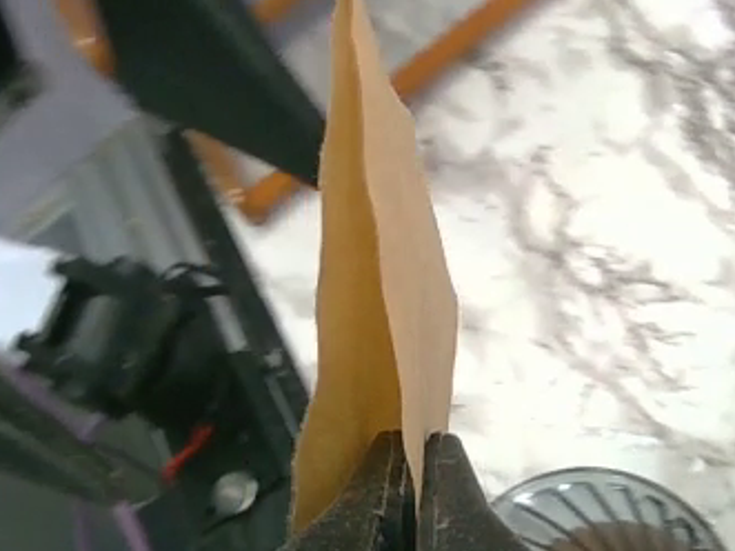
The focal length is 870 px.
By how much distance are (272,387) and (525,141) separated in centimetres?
24.1

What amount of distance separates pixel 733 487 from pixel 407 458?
0.364m

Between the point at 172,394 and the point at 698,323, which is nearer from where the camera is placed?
the point at 698,323

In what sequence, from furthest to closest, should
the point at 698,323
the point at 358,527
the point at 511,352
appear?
1. the point at 511,352
2. the point at 698,323
3. the point at 358,527

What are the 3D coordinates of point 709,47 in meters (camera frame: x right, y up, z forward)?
(0.222, 0.148, 0.557)

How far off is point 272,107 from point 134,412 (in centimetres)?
40.2

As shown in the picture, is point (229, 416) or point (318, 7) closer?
point (229, 416)

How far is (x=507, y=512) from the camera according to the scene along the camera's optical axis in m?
0.316

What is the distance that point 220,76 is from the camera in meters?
0.216

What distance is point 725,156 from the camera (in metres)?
0.517

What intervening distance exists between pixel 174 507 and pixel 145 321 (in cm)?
14.8

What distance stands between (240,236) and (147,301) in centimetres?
16.6

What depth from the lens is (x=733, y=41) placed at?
55.1 centimetres

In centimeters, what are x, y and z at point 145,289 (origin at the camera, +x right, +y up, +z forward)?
(-12.8, -0.9, 52.4)

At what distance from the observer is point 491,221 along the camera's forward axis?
57.7 centimetres

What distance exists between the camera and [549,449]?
1.595 feet

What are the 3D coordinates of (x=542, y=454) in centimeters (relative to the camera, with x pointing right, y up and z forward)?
(10.1, -10.3, 48.7)

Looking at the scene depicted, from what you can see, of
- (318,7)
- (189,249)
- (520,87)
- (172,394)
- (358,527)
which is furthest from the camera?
(318,7)

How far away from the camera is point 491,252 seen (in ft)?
1.855

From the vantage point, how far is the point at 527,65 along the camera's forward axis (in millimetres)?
623

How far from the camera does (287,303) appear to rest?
62.8 centimetres

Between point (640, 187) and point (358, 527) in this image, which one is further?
point (640, 187)

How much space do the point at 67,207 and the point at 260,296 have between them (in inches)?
9.76
